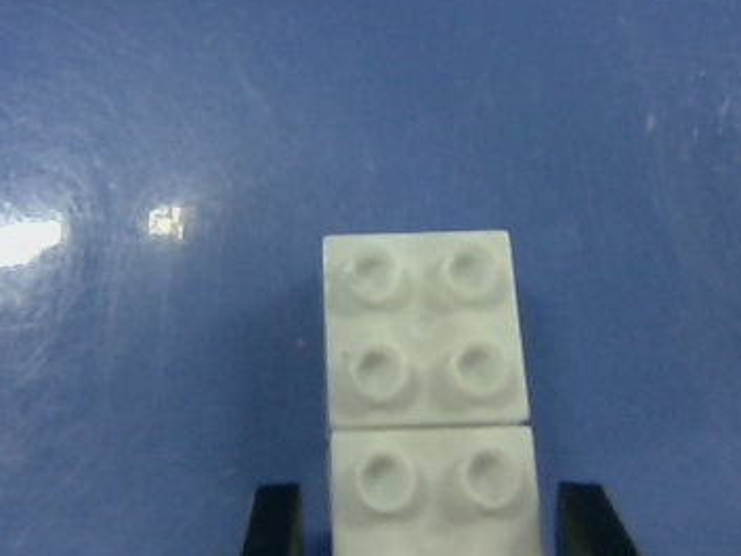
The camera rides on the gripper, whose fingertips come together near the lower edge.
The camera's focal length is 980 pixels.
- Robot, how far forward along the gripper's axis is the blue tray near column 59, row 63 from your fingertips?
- Around 4.5 cm.
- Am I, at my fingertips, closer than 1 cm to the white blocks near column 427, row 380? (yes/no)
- No.
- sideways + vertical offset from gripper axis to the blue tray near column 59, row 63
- Left: 7.2 cm and up: 7.9 cm.
